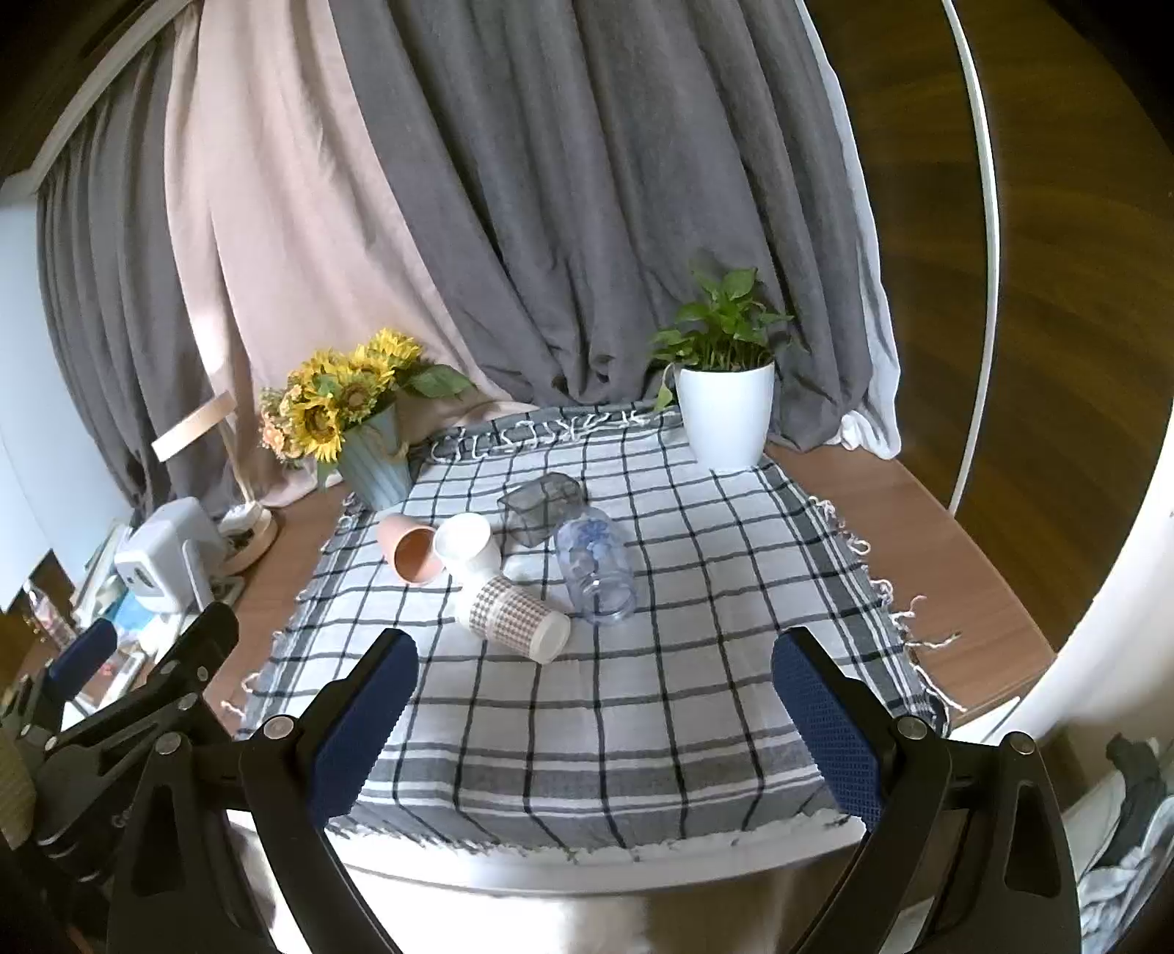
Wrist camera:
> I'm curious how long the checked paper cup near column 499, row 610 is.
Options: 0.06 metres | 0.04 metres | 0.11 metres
0.11 metres
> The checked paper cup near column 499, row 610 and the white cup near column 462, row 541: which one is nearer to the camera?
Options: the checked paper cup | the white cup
the checked paper cup
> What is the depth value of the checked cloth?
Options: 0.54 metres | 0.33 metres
0.33 metres
